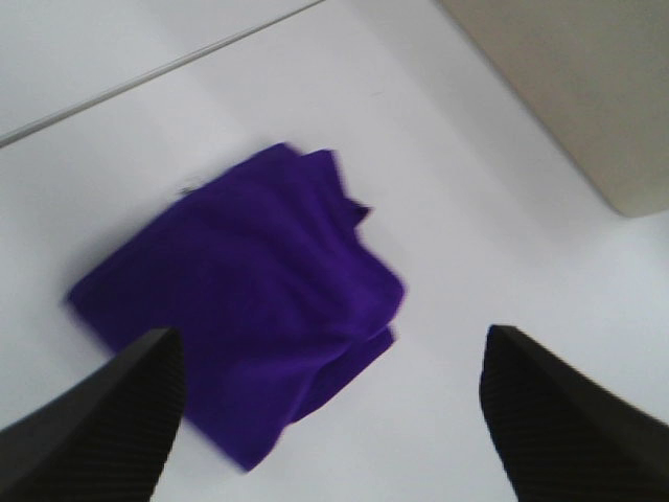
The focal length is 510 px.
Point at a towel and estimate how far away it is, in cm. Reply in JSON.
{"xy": [241, 303], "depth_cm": 30.0}
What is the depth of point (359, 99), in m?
0.40
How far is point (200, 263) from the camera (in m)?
0.30
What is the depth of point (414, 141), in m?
0.41
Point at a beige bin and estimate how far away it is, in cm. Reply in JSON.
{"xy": [564, 85], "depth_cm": 44.4}
